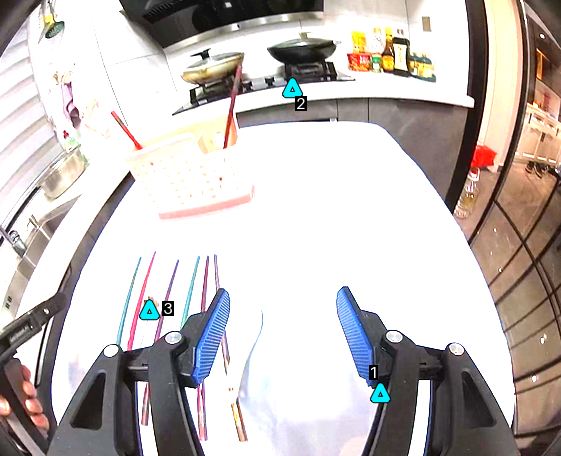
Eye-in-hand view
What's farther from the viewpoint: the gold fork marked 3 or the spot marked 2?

The spot marked 2

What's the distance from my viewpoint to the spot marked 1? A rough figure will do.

About 151 millimeters

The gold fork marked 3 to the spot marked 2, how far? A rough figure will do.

About 802 millimeters

